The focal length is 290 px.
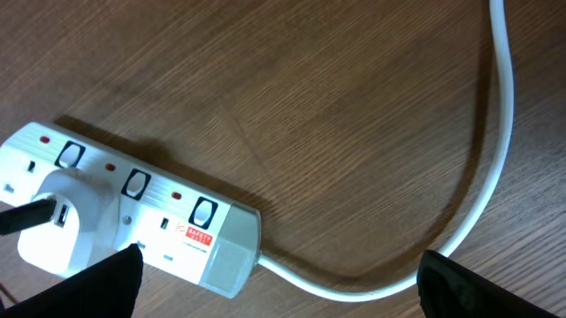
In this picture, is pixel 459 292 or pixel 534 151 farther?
pixel 534 151

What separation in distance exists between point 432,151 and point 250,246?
0.155 meters

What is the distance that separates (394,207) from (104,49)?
26.1cm

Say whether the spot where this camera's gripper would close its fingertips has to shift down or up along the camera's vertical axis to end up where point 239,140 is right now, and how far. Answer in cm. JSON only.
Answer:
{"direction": "up", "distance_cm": 4.9}

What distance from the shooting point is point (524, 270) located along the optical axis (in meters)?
0.222

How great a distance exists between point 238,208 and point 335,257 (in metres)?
0.088

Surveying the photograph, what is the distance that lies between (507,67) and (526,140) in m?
0.057

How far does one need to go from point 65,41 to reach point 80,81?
1.30 inches

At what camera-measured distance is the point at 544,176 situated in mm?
215

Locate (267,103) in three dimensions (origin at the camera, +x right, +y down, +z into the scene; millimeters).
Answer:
(-10, -42, 222)

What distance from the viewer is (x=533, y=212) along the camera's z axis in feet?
0.713

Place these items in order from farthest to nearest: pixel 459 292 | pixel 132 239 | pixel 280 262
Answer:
pixel 280 262 → pixel 132 239 → pixel 459 292

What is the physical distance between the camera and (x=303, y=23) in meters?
0.216

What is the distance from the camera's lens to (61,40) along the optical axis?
0.227m

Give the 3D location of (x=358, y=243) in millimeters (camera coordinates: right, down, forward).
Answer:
(62, 68, 228)

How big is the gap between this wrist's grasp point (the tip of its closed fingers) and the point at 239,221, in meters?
0.119

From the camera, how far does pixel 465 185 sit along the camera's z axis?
21.9cm

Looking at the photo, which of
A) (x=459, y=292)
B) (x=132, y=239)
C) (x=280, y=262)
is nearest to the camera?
(x=459, y=292)

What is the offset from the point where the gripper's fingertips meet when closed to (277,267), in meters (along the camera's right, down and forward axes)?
(-0.002, 0.049, 0.125)

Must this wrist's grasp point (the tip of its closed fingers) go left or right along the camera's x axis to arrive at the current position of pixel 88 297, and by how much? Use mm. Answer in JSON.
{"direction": "left", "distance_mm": 47}

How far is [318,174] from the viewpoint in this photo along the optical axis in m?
0.225

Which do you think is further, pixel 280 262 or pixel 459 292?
pixel 280 262

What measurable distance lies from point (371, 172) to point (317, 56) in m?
0.098

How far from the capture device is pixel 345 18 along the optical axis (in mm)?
214

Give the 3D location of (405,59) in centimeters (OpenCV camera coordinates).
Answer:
(9.4, -7.4, 21.4)

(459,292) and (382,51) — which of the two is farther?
(382,51)

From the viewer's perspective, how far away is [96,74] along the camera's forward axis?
0.228 metres
